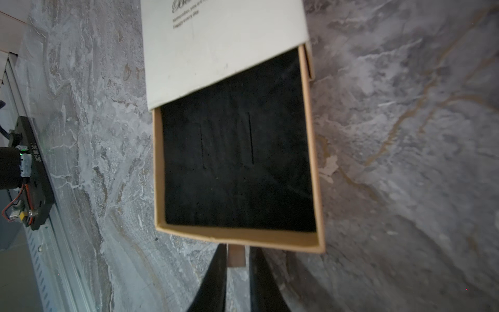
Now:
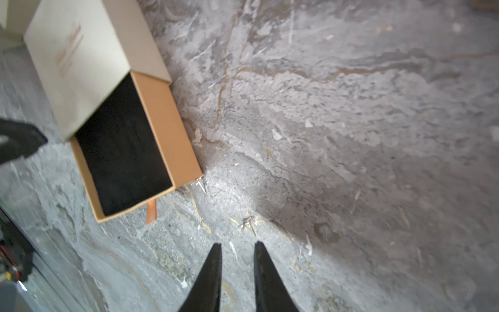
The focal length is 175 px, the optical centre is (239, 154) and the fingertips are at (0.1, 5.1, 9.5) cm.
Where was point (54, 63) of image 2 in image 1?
[170, 8]
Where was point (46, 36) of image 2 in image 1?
out of view
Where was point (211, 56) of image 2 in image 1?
[403, 62]
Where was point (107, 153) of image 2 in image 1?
[195, 143]
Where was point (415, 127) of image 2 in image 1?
out of view
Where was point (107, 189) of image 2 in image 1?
[179, 189]
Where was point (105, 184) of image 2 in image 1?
[179, 182]
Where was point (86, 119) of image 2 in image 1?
[192, 92]
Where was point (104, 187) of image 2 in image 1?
[176, 185]
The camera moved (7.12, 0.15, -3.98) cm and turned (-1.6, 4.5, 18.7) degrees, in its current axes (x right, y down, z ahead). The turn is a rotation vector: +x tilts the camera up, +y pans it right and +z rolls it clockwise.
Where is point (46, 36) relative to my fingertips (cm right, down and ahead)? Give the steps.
Same point in image 1: out of view, so can't triangulate
Estimated depth ≈ 13.2 cm
Right of the camera ≈ -14.6 cm
Down from the camera ≈ -8.4 cm
Offset = (right, down, depth) - fingertips = (-14.6, -8.4, 13.2) - (0.1, 5.1, 9.5) = (-14.7, -13.5, 3.7) cm
Would the fingertips close on that exact spot? no
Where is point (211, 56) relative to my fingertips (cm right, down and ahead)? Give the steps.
Same point in image 1: (403, 62)
Lens distortion: small
Without the rotation = (403, 62) rotated by (1.6, -4.5, -18.7) degrees = (346, 18)
Parallax in x = 346 - 211 = 135 px
Pixels from centre = 346 - 239 = 107 px
Depth = (focal length * move right - pixels from centre * move ahead) / parallax = (175 * 7.12 - 107 * (-3.98)) / 135 = (1246 - (-425.86)) / 135 = 1671.86 / 135 = 12.4 cm
Right of the camera ≈ -2.0 cm
Down from the camera ≈ -6.4 cm
Offset = (right, down, depth) - fingertips = (-2.0, -6.4, 12.4) - (0.1, 5.1, 9.5) = (-2.1, -11.5, 2.9) cm
Would the fingertips close on that exact spot? no
